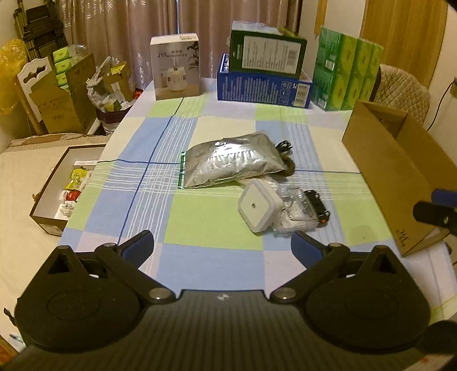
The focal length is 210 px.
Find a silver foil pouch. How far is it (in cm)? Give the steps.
Location: (233, 160)
Edge pixels: (180, 169), (277, 150)
Size in the image = sqrt((277 - 180)^2 + (169 - 150)^2) = 99 px
Real size ≈ 18.4 cm
Depth = focal length * real size / size in the image = 210 * 18.4 / 99 = 39.0 cm
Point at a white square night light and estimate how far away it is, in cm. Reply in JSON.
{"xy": [256, 208], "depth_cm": 30.5}
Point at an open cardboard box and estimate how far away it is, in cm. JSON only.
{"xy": [400, 177], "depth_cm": 28.5}
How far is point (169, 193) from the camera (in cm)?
36.5
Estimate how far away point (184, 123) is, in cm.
51.0
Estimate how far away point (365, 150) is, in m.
0.392
